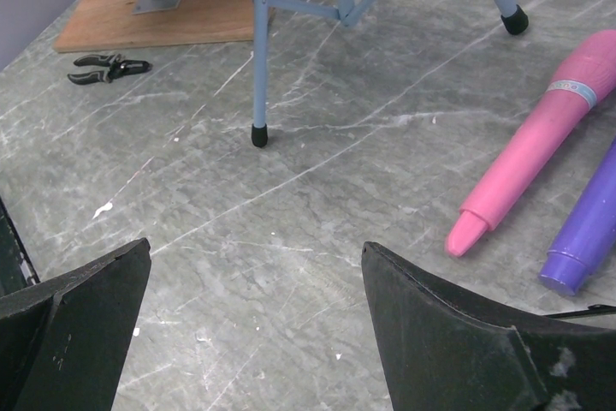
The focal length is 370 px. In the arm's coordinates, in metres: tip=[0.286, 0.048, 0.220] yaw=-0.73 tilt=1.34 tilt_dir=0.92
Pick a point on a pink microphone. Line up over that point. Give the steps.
Pink microphone: at (587, 77)
Where the gripper would land: (342, 325)
Error right in the image ≈ 0.225 m
Error up in the image ≈ 0.180 m
Image right, in the arm's axes = (cos(yaw), sin(yaw)) = (cos(-0.73), sin(-0.73)) = (0.745, -0.667)
Image up, in the arm's axes = (-sin(yaw), cos(yaw)) = (0.667, 0.745)
Move = error right * image right + error up * image up = 0.225 * (0.745, -0.667) + 0.180 * (0.667, 0.745) = (0.288, -0.016) m
New position = tip + move = (0.286, 0.048) + (0.288, -0.016) = (0.574, 0.032) m
Length of the move = sqrt(0.288^2 + (-0.016)^2) = 0.288 m
Lined up before the move (within 0.02 m)? 0.288 >= 0.02, so no
